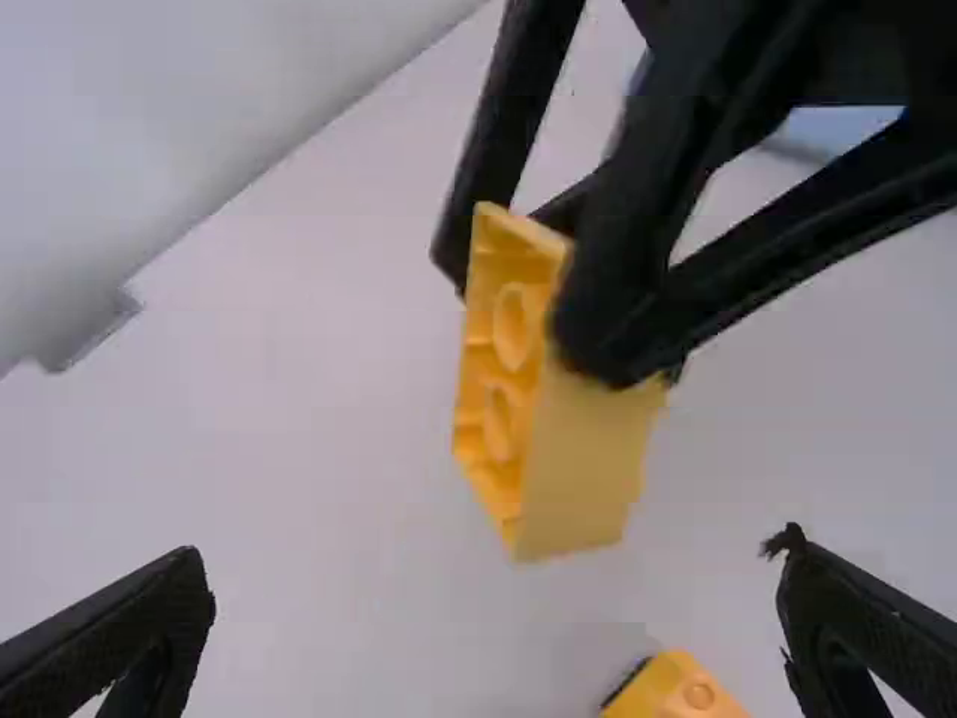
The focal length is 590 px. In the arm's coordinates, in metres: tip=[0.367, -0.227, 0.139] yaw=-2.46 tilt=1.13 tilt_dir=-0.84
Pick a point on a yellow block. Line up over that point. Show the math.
Yellow block: pixel (577, 465)
Spot straight below the gripper: (494, 576)
Offset right in the image ≈ 0.015 m
Offset up in the image ≈ 0.009 m
Image right, in the arm's axes = (cos(yaw), sin(yaw)) = (cos(-2.46), sin(-2.46)) = (-0.777, -0.630)
Image up, in the arm's axes = (-sin(yaw), cos(yaw)) = (0.630, -0.777)
Move = offset right · image right + offset up · image up = 0.015 · (-0.777, -0.630) + 0.009 · (0.630, -0.777) = (-0.006, -0.016) m
New position = tip + move = (0.367, -0.227) + (-0.006, -0.016) = (0.361, -0.243) m
Distance to move = √((-0.006)² + (-0.016)²) = 0.017 m
Lined up before moving (within 0.02 m)? 0.017 < 0.02, so yes
